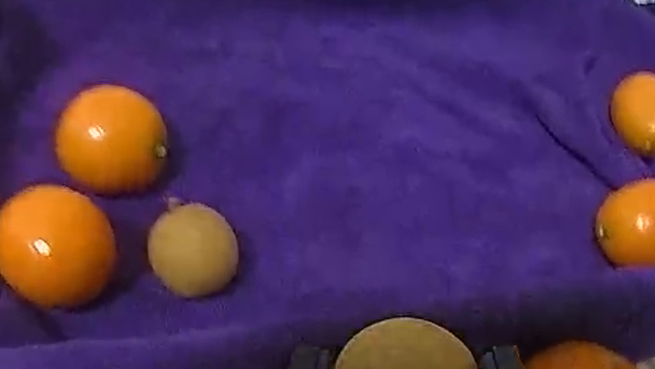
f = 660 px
[INFO] camera depth of the small greenish-brown round fruit seen at (190, 248) (millimetres): 164
[INFO] estimated width of the small greenish-brown round fruit seen at (190, 248) (millimetres): 25
[INFO] the purple towel depth estimate (millimetres): 252
